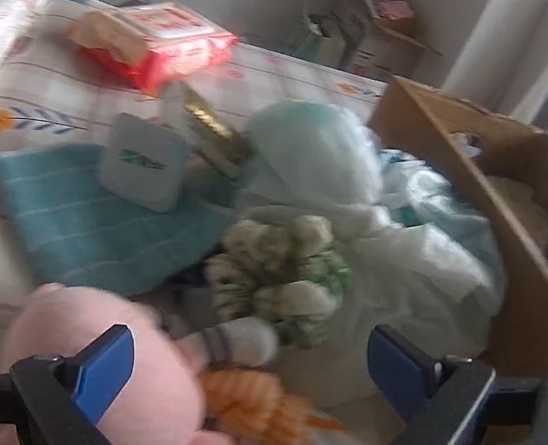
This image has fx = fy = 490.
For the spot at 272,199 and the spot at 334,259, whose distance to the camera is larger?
That's the spot at 272,199.
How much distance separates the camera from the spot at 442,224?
31.8 cm.
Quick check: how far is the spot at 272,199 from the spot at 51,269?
Straight line: 14.9 cm.
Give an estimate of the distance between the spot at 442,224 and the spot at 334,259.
About 9.7 cm apart.
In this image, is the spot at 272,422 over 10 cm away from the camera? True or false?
true
